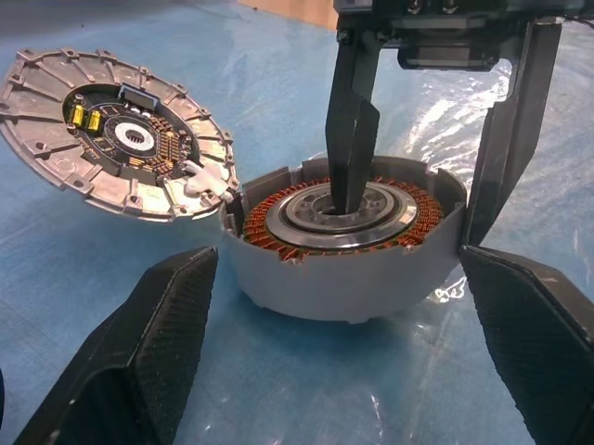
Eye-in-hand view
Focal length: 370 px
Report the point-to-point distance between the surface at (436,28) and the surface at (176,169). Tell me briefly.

Close to 11.0 centimetres.

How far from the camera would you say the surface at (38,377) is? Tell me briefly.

Roughly 11.7 centimetres from the viewpoint.

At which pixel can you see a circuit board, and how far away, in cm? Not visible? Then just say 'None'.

(116,134), 14.4 centimetres

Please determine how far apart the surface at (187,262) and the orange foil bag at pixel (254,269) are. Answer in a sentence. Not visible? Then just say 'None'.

None

